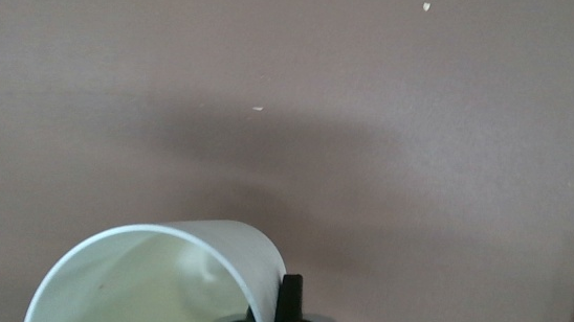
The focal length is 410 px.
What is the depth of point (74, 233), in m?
0.28
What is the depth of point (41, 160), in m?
0.29
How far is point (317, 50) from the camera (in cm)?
26.1
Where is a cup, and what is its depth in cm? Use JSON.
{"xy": [136, 281], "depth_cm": 16.5}
